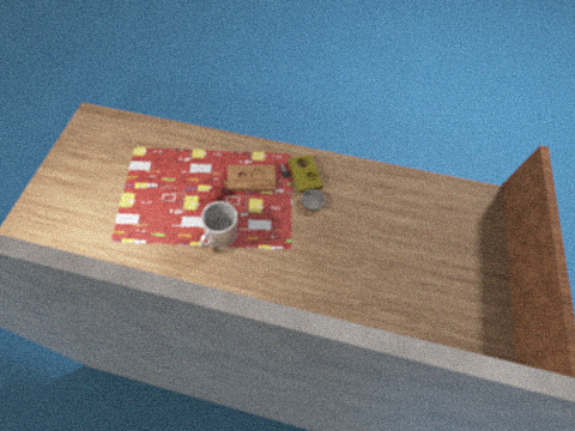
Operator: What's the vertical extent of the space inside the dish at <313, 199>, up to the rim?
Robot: Around 0.4 inches.
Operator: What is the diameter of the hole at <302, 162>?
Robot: Around 1.4 inches.
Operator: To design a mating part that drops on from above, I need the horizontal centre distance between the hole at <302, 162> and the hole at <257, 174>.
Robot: Around 5.4 inches.
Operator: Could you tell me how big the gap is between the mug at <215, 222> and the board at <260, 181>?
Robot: Around 3.5 inches.
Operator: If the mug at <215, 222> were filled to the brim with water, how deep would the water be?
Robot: Around 3.2 inches.
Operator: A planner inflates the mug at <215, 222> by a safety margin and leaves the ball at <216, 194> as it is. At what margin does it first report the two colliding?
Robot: Around 1.9 inches.
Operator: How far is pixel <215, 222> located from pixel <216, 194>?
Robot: Around 2.9 inches.
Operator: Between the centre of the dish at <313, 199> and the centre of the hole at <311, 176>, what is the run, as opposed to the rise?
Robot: Around 3.0 inches.
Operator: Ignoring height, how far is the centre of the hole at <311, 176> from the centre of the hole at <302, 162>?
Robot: Around 2.1 inches.
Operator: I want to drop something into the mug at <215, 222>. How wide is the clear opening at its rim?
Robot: Around 3.1 inches.
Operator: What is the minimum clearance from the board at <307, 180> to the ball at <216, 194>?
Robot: Around 8.2 inches.
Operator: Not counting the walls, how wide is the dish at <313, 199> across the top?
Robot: Around 2.2 inches.
